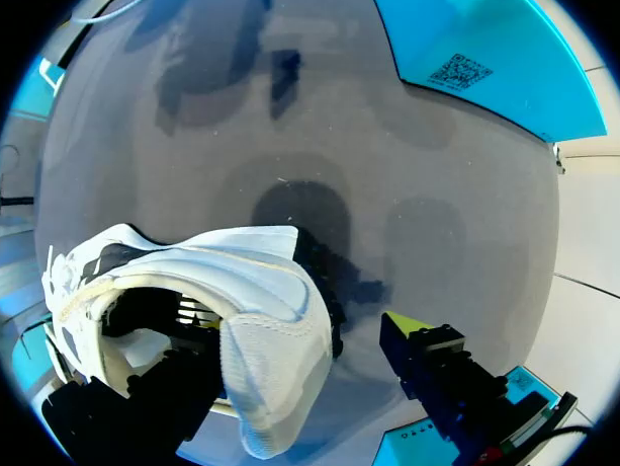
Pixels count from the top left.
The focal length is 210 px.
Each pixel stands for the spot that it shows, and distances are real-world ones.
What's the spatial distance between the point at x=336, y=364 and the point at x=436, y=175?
~18.3 centimeters.
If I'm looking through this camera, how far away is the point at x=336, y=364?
~16.3 centimeters.
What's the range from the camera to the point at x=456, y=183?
~14.9 centimeters.
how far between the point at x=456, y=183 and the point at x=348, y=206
~10.2 centimeters.
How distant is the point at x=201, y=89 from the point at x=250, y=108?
~5.4 centimeters.
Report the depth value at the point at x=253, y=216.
~14.6 centimeters.
